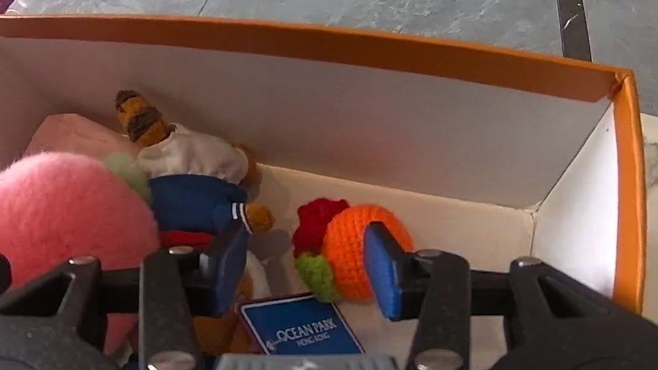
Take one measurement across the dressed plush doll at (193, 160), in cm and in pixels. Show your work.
Actual span ~ 4.2 cm
Endpoints: (148, 178), (235, 145)
Apparent span = sqrt((235 - 148)**2 + (178 - 145)**2) = 93 px
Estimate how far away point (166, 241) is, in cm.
17.4
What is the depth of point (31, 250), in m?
0.122
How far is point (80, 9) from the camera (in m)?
1.030
